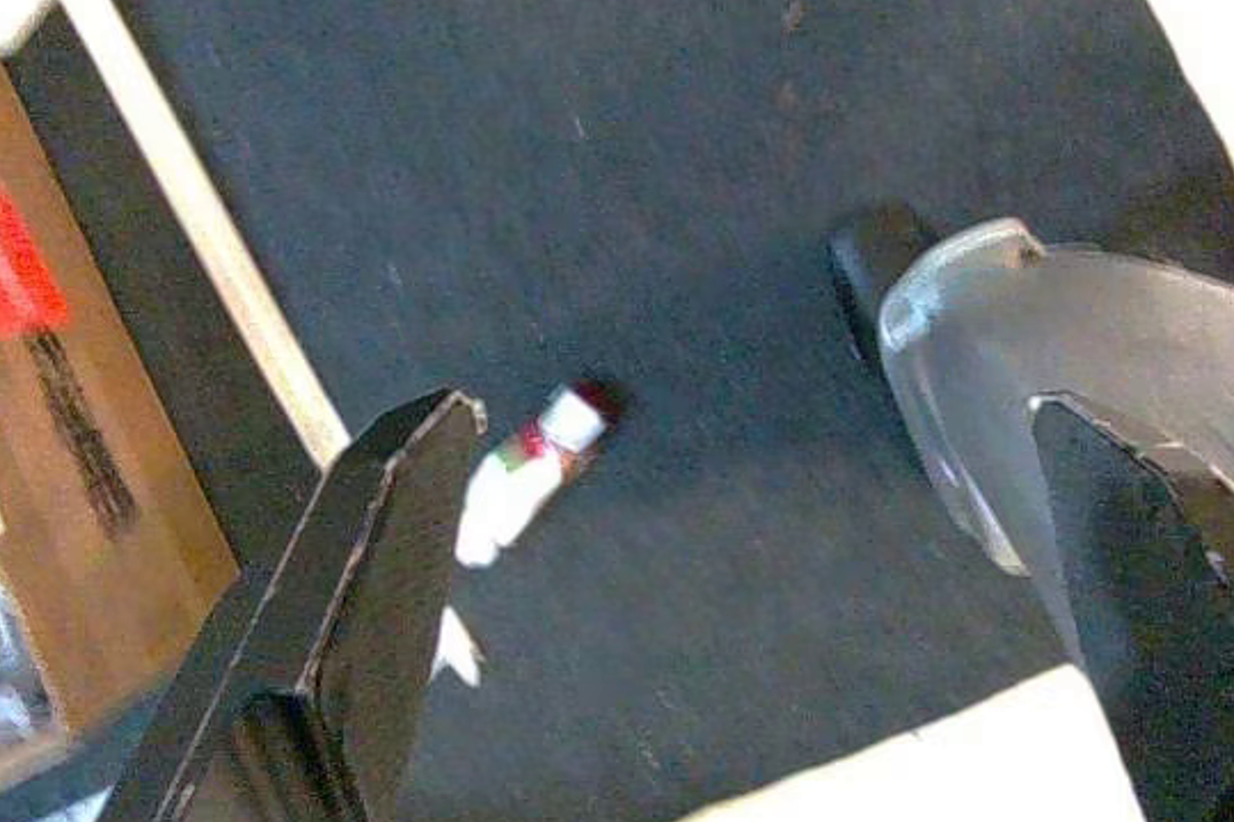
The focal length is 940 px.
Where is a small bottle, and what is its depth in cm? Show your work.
Position in the image: (559, 443)
Endpoints: (503, 442), (553, 493)
Size in pixels = sqrt((553 - 503)^2 + (493 - 442)^2) = 71 px
True size ≈ 5.0 cm
Depth = focal length * true size / size in pixels = 940 * 5.0 / 71 = 66.2 cm
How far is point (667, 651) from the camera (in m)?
0.658
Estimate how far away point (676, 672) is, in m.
0.659
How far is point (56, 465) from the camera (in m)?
0.584
